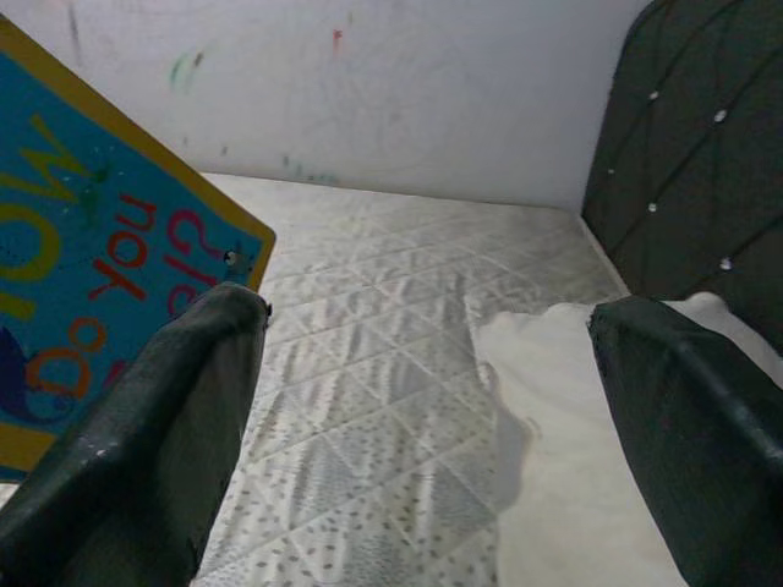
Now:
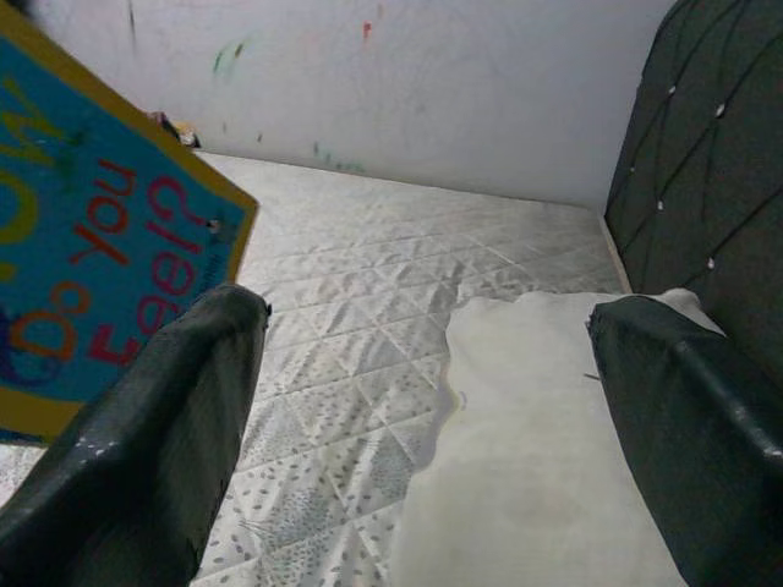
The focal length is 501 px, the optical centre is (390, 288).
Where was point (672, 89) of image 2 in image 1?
[654, 95]
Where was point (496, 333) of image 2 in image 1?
[543, 351]
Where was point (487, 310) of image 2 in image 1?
[519, 325]
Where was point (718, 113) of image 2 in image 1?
[719, 119]
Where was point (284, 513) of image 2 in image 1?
[358, 569]
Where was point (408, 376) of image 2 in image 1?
[442, 399]
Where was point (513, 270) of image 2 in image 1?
[512, 278]
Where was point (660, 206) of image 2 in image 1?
[652, 207]
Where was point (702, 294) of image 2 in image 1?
[726, 297]
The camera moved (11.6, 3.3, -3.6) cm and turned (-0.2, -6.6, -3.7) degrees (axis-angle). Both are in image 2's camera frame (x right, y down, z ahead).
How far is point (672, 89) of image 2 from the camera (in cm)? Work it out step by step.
In image 1: (654, 95)
Lens distortion: small
With the camera's turn undone = (654, 95) rotated by (0.2, 6.6, 3.7) degrees = (747, 99)
Parallax in x = 747 - 672 = 75 px
Pixels from centre = 747 - 390 = 357 px
Depth = (focal length * move right - pixels from centre * move ahead) / parallax = (501 * 11.6 - 357 * (-3.6)) / 75 = (5811.6 - (-1285.2)) / 75 = 7096.8 / 75 = 94.6 cm
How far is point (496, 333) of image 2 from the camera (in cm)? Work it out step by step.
In image 1: (543, 351)
Lens distortion: small
With the camera's turn undone = (543, 351) rotated by (0.2, 6.6, 3.7) degrees = (604, 364)
Parallax in x = 604 - 496 = 108 px
Pixels from centre = 604 - 390 = 214 px
Depth = (focal length * move right - pixels from centre * move ahead) / parallax = (501 * 11.6 - 214 * (-3.6)) / 108 = (5811.6 - (-770.4)) / 108 = 6582 / 108 = 60.9 cm
